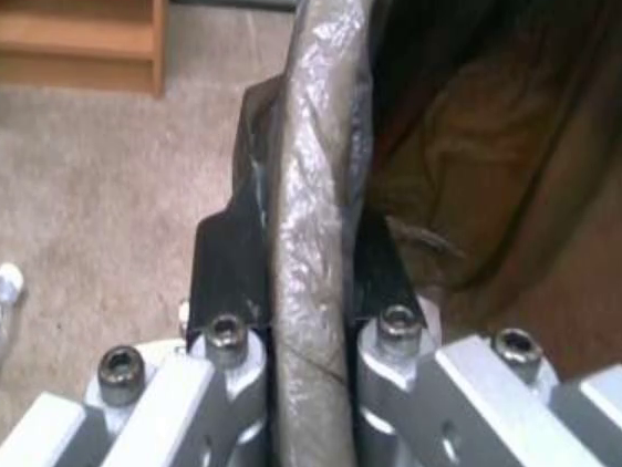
Give me the range from the camera to the spot at <324, 12>.
A: 19.8 cm
B: 11.6 cm
Answer: B
Give me the range from the camera to the spot at <192, 146>.
A: 86.5 cm
B: 50.7 cm
Answer: A
Give me the range from the camera to the spot at <213, 118>.
A: 253.7 cm
B: 153.0 cm
C: 92.2 cm
D: 55.6 cm
Answer: C
Give me the range from the camera to the spot at <58, 41>.
A: 187.4 cm
B: 86.3 cm
Answer: B
Give me the range from the camera to the spot at <250, 232>.
A: 7.2 cm
B: 12.6 cm
Answer: B
Give me the range from the camera to the spot at <130, 1>.
A: 52.3 cm
B: 188.2 cm
C: 99.2 cm
Answer: C
